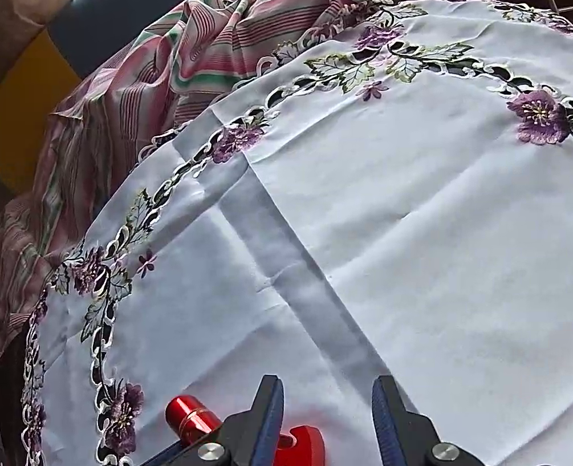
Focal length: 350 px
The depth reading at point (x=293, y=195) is 0.268 m.
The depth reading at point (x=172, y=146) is 0.426 m.
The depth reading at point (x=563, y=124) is 0.186 m.
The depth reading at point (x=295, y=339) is 0.199 m.
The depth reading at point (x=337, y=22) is 0.406 m.
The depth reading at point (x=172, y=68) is 0.477 m.
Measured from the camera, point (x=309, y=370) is 0.183 m away.
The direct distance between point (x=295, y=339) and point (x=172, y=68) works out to 0.460 m.
